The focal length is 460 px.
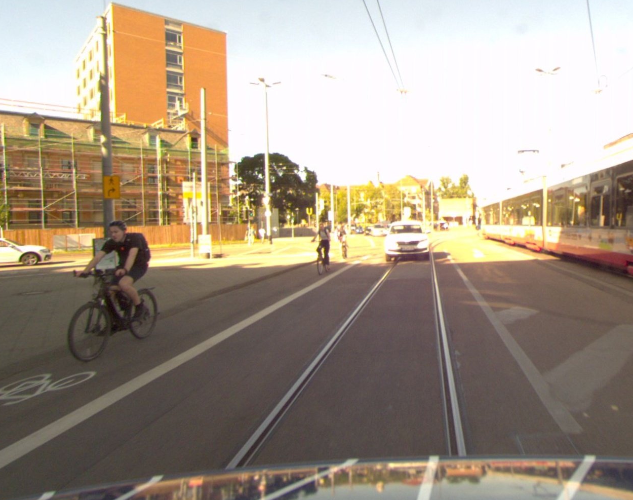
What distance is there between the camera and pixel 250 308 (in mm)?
10426

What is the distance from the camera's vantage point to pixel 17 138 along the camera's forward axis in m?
53.1

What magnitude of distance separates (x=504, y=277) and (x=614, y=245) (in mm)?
3173

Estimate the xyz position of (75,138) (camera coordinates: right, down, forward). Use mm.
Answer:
(-23519, -11599, 54827)

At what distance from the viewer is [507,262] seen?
16195 millimetres

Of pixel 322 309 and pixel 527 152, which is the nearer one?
pixel 322 309

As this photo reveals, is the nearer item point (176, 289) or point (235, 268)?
point (176, 289)

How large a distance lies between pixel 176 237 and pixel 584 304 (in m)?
51.2

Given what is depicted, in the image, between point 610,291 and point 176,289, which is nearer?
point 610,291

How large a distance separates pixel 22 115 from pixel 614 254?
2383 inches

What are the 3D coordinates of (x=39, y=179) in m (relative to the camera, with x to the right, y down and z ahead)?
(-26.53, -7.35, 54.79)

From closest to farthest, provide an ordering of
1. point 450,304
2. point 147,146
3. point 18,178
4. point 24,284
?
point 450,304 → point 24,284 → point 18,178 → point 147,146

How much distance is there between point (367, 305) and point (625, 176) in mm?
6405

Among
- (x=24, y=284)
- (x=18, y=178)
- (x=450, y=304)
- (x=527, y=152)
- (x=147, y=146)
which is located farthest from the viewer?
(x=147, y=146)

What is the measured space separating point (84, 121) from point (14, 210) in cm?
1231

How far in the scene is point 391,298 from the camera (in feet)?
33.9

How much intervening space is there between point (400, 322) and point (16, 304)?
9333mm

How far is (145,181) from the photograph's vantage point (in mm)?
59175

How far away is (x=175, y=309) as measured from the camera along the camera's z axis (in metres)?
10.7

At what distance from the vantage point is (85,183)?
5624cm

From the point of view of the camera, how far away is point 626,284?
30.6ft

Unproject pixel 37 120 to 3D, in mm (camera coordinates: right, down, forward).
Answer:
(-26689, -13124, 54419)

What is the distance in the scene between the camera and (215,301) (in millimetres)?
11909
